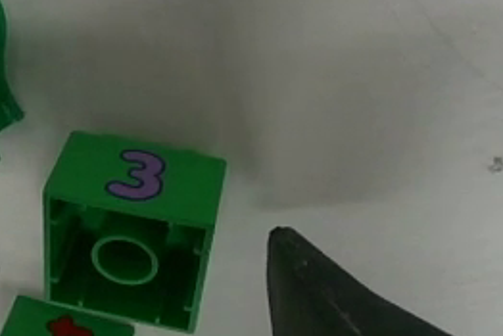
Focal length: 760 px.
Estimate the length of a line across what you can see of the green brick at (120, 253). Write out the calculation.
Physical span ≈ 3.5 cm
Endpoints: (109, 313), (142, 143)
Span in the image = √((142 - 109)² + (313 - 143)²) = 173 px
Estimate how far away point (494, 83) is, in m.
0.132
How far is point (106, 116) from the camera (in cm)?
15.3
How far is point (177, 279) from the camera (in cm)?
15.1
